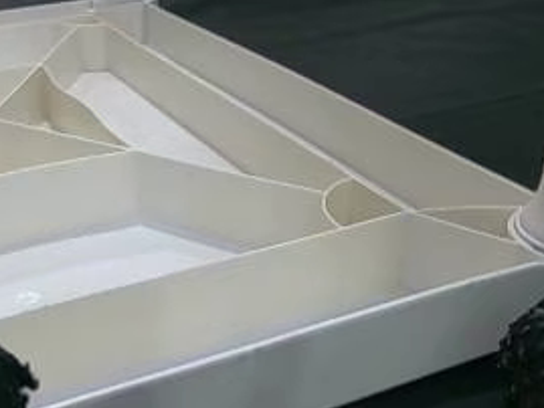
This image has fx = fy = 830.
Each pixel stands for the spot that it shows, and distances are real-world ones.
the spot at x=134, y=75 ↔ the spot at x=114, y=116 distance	58 millimetres
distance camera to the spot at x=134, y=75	584 millimetres
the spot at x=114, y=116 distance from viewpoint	537 millimetres
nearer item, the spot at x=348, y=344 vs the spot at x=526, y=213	The spot at x=348, y=344
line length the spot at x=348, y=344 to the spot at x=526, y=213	101 millimetres
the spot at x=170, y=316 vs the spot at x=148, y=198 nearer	The spot at x=170, y=316
